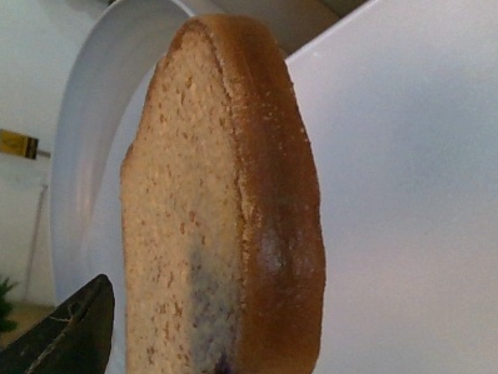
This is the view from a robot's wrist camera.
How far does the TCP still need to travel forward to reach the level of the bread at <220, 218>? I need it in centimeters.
About 1.5 cm, forward only.
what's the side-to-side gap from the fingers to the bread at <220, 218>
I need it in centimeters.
From here, 2.0 cm left.
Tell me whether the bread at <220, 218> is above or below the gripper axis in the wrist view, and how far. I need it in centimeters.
Jog 0.9 cm up.
